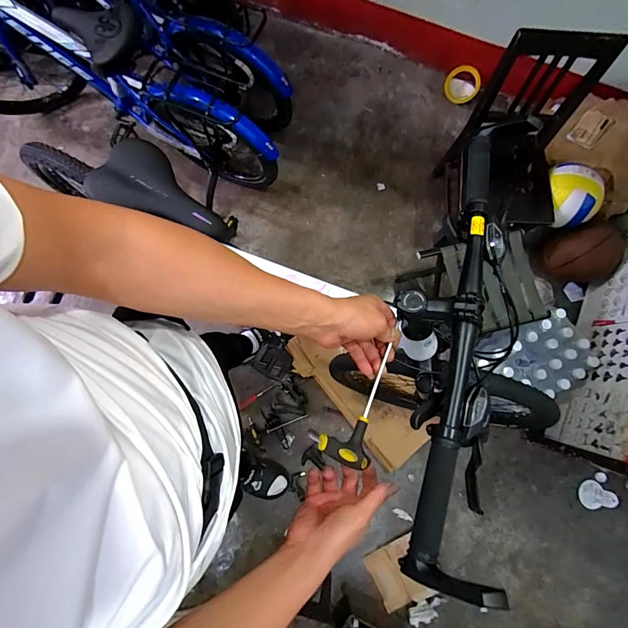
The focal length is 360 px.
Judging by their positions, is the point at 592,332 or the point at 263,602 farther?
the point at 592,332

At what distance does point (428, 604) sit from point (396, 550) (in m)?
0.184

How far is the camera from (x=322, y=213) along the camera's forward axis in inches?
57.74

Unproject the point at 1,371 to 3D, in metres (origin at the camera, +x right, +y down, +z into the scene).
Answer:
(-0.162, 0.029, 0.194)

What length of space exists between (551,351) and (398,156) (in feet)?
3.128

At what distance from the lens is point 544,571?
1.263 meters

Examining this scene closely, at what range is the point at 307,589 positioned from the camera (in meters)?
0.399

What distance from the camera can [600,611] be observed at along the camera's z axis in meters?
1.259

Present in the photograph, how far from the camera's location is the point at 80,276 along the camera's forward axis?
0.291 metres

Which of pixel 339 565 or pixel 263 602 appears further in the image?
pixel 339 565

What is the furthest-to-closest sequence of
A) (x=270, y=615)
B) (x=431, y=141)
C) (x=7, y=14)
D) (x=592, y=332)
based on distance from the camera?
(x=431, y=141), (x=592, y=332), (x=7, y=14), (x=270, y=615)

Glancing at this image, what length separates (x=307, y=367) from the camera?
52.87 inches

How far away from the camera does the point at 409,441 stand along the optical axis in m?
1.313

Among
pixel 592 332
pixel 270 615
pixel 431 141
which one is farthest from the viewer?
pixel 431 141

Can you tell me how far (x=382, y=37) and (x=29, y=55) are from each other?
1368mm

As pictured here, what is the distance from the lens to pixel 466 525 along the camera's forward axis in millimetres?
1300

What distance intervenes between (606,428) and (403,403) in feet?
1.921

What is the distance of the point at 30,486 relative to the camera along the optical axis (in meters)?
0.197

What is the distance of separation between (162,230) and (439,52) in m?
1.637

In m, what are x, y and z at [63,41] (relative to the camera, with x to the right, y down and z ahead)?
(-0.713, -0.778, 1.033)

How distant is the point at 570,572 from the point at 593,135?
1.522 metres

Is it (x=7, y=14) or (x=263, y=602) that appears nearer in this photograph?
(x=263, y=602)

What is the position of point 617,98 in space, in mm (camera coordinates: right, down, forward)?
(1102, -781, 1270)
